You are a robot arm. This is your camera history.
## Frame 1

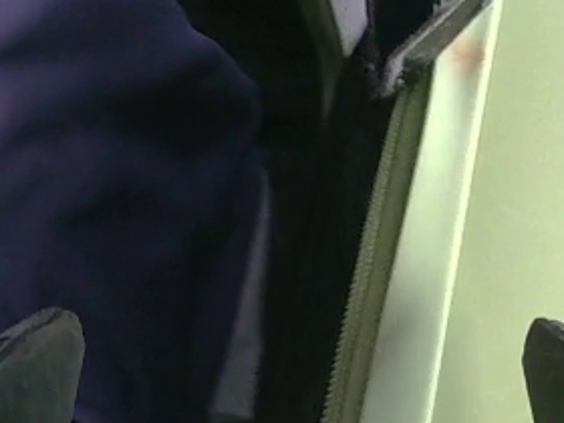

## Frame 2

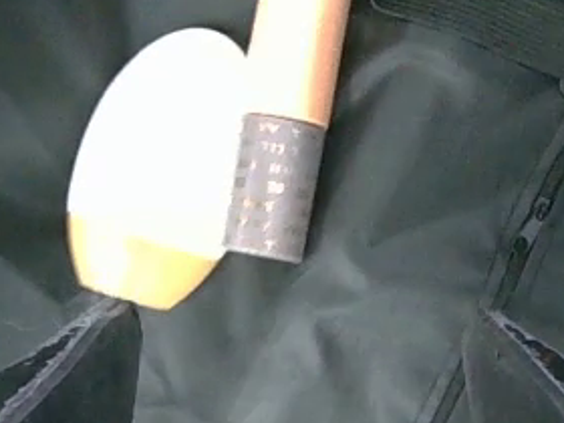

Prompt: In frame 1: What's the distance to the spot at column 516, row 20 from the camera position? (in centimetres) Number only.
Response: 23.2

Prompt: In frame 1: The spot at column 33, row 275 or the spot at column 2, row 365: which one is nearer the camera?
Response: spot at column 2, row 365

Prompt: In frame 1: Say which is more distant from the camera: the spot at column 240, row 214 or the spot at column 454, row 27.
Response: spot at column 240, row 214

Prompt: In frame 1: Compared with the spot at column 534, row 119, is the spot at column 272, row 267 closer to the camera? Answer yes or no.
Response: No

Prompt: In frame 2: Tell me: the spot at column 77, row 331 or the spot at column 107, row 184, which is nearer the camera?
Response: spot at column 77, row 331

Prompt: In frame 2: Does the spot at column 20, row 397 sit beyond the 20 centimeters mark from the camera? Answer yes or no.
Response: No

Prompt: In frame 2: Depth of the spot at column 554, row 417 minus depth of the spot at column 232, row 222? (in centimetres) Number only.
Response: -16.8

